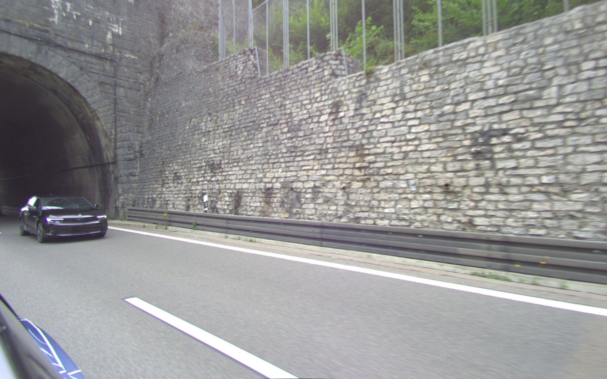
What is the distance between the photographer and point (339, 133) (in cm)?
895

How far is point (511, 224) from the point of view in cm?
586

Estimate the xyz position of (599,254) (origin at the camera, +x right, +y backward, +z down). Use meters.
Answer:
(4.42, -4.64, 0.94)

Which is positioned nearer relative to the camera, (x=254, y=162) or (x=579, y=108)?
(x=579, y=108)

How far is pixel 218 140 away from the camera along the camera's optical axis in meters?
12.8

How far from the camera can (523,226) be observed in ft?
18.8

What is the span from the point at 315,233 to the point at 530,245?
4.48m

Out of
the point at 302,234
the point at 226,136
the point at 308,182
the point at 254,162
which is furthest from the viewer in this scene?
the point at 226,136

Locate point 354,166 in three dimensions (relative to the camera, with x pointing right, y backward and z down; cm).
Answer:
(148, -836, -56)

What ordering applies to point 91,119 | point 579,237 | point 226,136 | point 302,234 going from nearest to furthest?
point 579,237 < point 302,234 < point 226,136 < point 91,119

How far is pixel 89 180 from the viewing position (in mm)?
19357

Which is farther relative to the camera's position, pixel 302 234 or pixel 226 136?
pixel 226 136

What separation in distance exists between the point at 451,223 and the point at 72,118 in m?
20.3

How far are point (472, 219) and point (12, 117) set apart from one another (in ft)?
98.0

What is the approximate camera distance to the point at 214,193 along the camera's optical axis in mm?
12258

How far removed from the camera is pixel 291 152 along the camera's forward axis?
9986 millimetres

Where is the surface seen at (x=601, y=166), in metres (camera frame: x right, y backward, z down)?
(4.99, -5.19, -0.36)

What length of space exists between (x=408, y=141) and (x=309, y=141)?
314cm

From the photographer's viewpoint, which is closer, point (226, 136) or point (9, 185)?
point (226, 136)

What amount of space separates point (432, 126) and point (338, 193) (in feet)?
9.27

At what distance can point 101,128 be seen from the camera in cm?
1673

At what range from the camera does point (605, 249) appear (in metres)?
4.64

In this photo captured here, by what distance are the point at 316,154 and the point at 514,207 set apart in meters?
5.09
